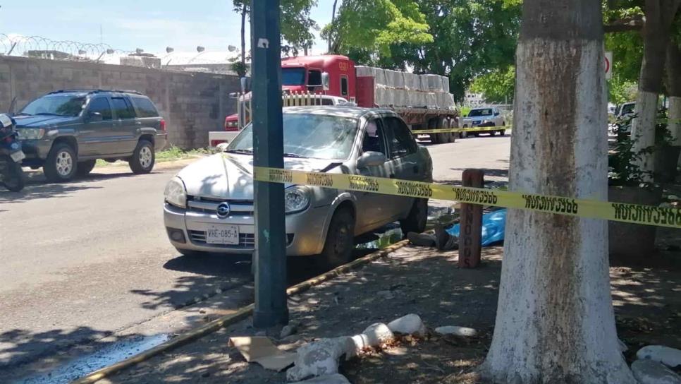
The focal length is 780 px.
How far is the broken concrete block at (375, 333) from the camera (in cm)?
532.0
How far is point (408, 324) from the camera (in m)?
5.508
